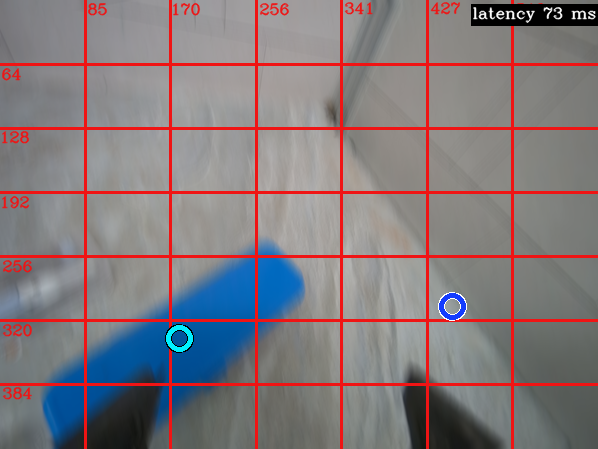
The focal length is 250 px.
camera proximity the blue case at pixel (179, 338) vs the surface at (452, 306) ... blue case at pixel (179, 338)
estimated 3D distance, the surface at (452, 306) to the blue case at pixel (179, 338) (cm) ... 23.7
